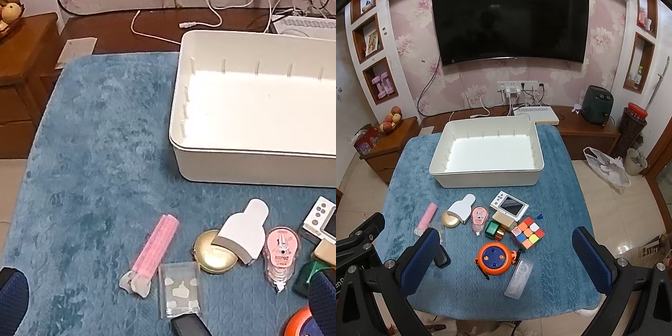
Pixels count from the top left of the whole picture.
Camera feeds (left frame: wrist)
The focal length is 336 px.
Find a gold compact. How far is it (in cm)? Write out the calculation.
Position in the image: (214, 254)
Edges: (198, 235), (225, 271)
Size in the image = √((225 - 198)² + (271 - 235)²) = 45 px
Actual size ≈ 5.3 cm
Distance = focal length × actual size / size in the image = 336 × 5.3 / 45 = 39.6 cm
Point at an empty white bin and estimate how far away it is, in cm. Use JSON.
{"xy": [283, 160], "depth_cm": 37.6}
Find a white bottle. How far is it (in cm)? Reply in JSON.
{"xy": [242, 228], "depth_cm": 37.7}
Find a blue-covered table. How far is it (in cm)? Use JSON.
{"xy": [97, 149], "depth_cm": 49.5}
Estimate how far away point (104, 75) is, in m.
0.59
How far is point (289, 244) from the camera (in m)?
0.37
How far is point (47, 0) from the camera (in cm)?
112.4
